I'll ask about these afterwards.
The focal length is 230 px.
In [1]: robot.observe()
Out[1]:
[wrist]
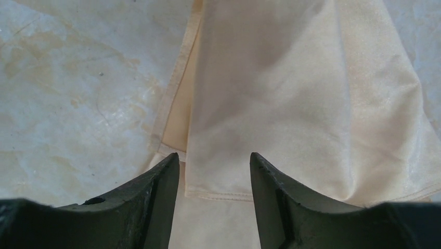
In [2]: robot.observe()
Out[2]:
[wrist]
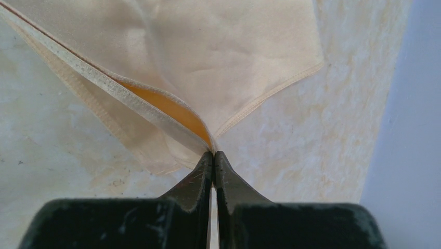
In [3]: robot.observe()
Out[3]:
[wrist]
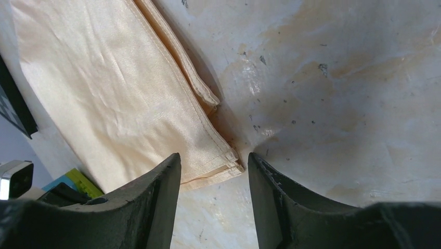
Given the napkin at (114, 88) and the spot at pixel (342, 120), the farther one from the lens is the napkin at (114, 88).
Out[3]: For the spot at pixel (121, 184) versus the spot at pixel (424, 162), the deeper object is the spot at pixel (121, 184).
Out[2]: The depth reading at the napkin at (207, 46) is 20.2 cm.
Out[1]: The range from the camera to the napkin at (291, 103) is 17.8 cm.
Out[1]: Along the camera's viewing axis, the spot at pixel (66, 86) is 15.9 cm out.
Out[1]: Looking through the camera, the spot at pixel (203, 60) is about 16.7 cm away.
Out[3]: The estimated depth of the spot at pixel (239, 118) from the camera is 14.3 cm.
